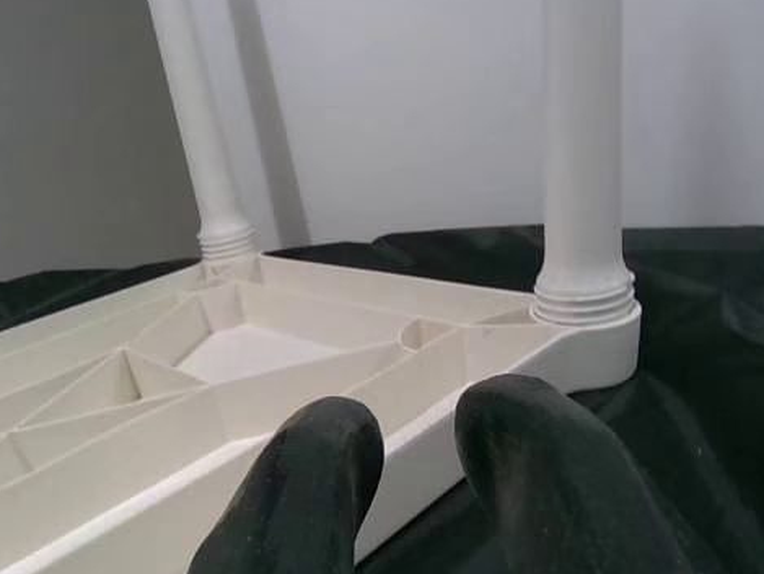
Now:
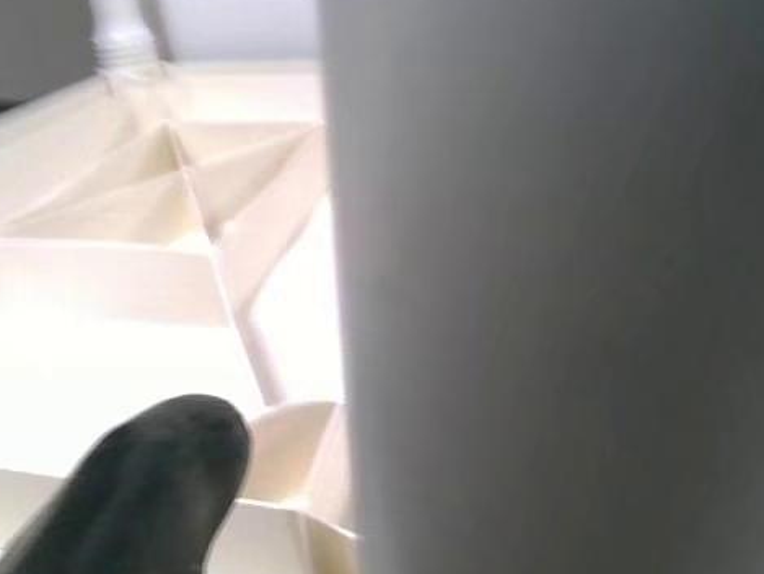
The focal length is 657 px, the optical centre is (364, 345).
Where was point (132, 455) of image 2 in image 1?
on the gripper
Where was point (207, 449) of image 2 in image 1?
on the gripper
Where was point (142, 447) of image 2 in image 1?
on the gripper
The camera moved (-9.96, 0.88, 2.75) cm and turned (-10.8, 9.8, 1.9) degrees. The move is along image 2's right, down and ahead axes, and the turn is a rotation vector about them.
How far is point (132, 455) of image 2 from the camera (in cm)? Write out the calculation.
Same point in image 1: it moves with the camera, so can't triangulate
Depth ≈ 7.3 cm
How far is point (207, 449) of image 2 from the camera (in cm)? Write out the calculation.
Same point in image 1: it moves with the camera, so can't triangulate
Depth ≈ 8.5 cm
